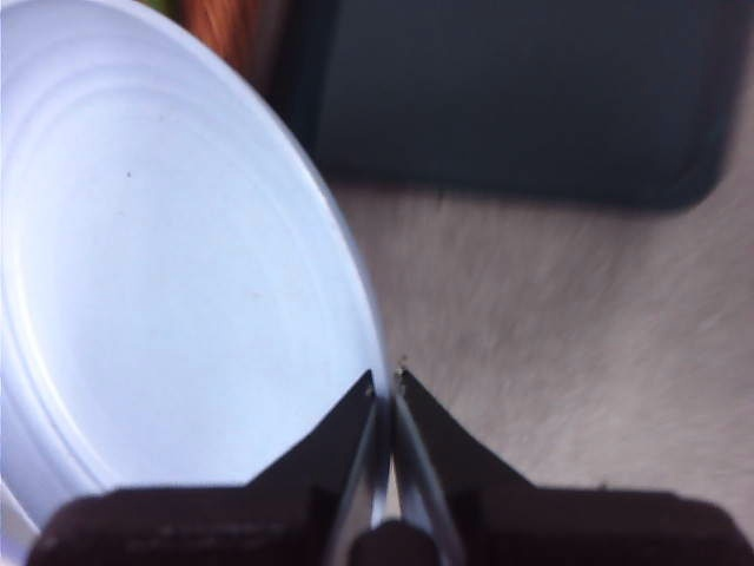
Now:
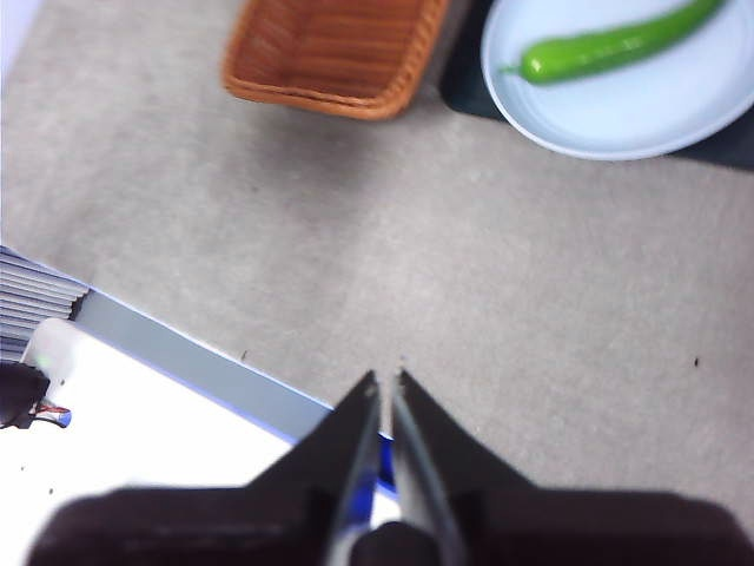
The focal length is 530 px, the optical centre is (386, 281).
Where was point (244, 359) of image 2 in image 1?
hidden
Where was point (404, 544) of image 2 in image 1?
on the gripper
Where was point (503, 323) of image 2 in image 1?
hidden
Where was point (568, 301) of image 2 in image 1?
hidden
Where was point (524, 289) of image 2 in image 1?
hidden
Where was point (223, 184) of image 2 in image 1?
hidden
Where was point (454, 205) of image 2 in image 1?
hidden
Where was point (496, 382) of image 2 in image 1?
hidden
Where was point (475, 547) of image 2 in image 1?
on the gripper
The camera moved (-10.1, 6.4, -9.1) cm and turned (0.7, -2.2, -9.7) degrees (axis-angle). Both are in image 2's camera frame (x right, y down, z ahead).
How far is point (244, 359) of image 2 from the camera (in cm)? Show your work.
In image 1: hidden, so can't triangulate
Depth ≈ 47.3 cm
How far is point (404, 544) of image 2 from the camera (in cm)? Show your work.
In image 1: it moves with the camera, so can't triangulate
Depth ≈ 7.9 cm
